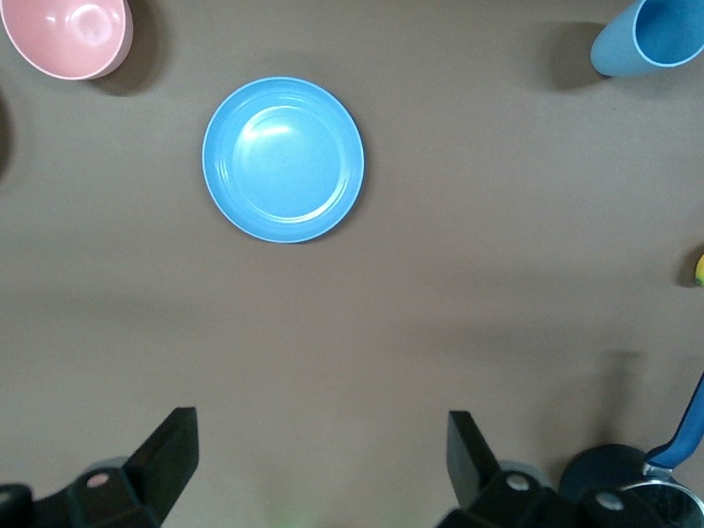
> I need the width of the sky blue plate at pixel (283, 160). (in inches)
7.9 inches.
